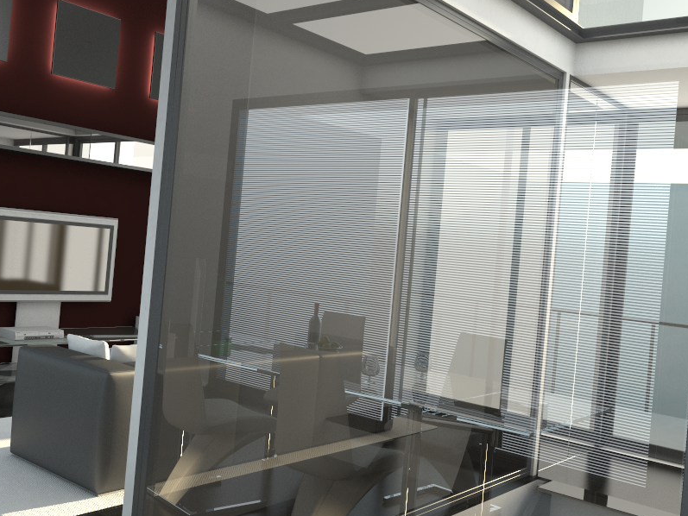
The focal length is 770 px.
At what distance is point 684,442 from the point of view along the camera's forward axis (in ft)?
5.08

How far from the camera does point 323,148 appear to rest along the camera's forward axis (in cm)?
214

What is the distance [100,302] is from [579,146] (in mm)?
6451

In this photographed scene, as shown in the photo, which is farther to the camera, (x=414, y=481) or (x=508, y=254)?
(x=414, y=481)

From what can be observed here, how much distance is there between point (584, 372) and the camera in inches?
65.8

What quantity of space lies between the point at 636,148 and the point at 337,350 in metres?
0.91

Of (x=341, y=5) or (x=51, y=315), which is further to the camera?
(x=51, y=315)

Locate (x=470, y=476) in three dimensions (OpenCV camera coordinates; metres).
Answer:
(0.30, 0.51, 1.83)

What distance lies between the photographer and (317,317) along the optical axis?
2.13 metres

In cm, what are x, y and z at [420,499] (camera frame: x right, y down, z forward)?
(19, 59, 191)

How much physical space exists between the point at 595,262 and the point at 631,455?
0.40 metres

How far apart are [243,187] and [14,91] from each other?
5.09m

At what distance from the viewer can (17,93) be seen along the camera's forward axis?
21.5ft

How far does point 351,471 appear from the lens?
2035 mm

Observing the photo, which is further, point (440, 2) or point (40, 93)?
point (40, 93)

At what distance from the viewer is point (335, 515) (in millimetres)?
2062

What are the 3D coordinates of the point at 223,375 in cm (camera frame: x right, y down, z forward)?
(-37, 36, 235)

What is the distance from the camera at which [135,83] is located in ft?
24.7

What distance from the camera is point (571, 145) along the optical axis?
171 cm

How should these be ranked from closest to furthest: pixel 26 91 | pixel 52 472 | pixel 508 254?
pixel 508 254 → pixel 52 472 → pixel 26 91

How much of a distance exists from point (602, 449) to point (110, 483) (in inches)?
119

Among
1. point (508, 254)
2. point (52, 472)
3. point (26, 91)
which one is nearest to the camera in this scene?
point (508, 254)

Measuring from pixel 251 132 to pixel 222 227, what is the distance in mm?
310
